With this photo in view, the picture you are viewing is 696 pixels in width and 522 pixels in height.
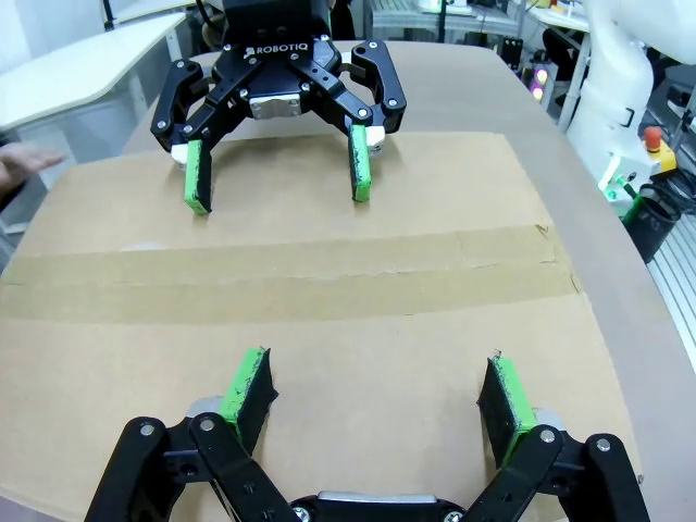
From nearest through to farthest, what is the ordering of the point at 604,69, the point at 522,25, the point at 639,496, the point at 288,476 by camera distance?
the point at 639,496 → the point at 288,476 → the point at 604,69 → the point at 522,25

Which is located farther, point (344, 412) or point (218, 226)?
point (218, 226)

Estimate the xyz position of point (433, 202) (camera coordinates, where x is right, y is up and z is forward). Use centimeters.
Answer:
(4.8, 3.6, 21.8)

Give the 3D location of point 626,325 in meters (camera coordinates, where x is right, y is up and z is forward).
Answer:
(0.238, -0.050, 0.277)

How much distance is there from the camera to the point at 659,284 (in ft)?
1.550

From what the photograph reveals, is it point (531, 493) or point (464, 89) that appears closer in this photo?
point (531, 493)

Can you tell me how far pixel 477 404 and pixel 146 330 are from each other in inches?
5.99

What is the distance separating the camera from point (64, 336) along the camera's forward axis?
0.545ft

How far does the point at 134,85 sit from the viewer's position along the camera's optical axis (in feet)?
2.765

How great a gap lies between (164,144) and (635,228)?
0.607 m

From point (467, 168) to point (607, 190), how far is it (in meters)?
0.486

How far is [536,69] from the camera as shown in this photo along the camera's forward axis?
1658 mm

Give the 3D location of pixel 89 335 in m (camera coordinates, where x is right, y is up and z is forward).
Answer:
(-0.130, -0.035, 0.168)

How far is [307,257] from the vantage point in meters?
0.196

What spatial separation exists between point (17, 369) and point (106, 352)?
6.0 cm

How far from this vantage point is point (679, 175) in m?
0.599

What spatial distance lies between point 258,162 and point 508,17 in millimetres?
1541

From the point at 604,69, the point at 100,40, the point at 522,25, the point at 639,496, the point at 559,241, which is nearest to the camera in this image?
the point at 639,496

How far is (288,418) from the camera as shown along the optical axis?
0.145 meters

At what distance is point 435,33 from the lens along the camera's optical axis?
4.373 feet

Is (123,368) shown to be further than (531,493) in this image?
Yes

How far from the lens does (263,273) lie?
19.1 cm

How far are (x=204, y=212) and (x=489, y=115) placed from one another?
41.3 cm
